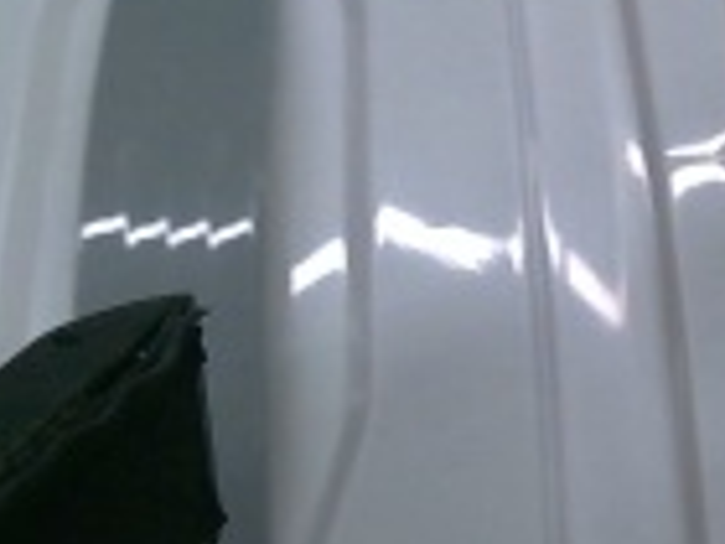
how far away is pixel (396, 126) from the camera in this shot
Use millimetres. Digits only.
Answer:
182
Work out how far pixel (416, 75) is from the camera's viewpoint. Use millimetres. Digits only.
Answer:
186
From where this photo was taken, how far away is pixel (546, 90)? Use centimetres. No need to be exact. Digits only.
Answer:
18
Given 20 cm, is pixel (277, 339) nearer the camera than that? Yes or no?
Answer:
yes
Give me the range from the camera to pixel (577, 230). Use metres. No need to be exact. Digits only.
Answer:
0.17
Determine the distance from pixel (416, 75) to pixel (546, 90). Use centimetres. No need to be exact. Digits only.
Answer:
2
